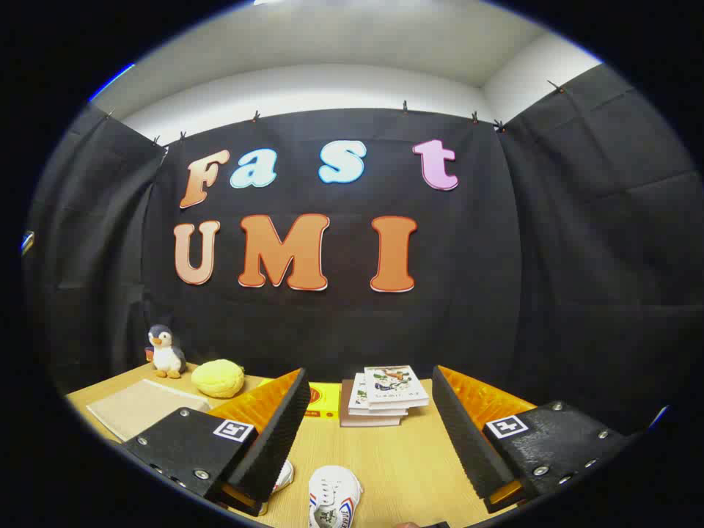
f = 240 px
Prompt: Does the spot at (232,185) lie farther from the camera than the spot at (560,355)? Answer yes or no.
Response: yes

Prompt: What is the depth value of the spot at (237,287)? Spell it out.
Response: ninety-one centimetres

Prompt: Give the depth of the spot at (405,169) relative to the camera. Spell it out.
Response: ninety-one centimetres

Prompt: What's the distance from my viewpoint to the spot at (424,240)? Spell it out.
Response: eighty-eight centimetres

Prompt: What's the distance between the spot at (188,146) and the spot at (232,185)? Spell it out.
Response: sixty centimetres

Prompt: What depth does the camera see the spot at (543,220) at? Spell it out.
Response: seventy-six centimetres

